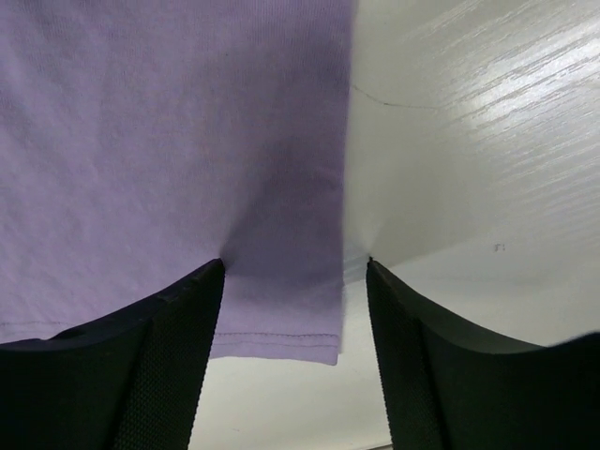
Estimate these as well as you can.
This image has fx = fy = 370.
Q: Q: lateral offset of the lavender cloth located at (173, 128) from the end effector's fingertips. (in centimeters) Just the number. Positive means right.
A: -3.9
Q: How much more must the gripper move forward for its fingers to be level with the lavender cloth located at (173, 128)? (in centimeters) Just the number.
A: 2.0
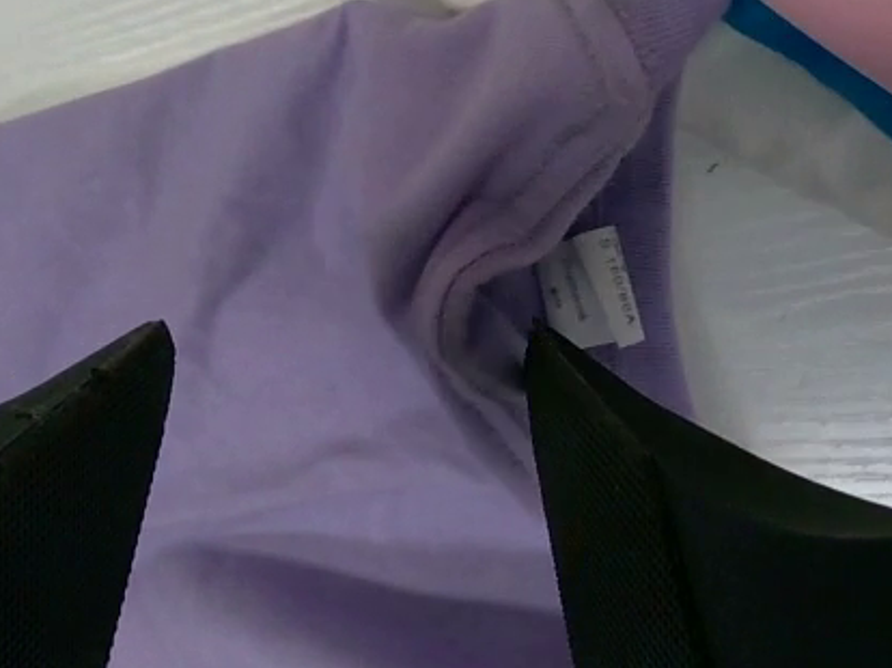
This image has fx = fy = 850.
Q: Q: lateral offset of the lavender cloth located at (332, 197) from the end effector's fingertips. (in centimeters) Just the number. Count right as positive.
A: -0.5
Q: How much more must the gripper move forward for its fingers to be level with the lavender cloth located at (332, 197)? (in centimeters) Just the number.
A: 5.1
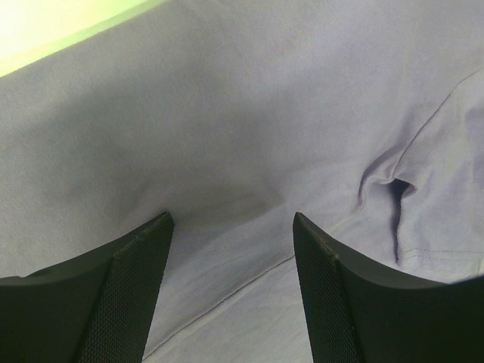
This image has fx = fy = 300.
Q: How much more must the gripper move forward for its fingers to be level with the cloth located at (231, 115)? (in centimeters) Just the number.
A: 3.8
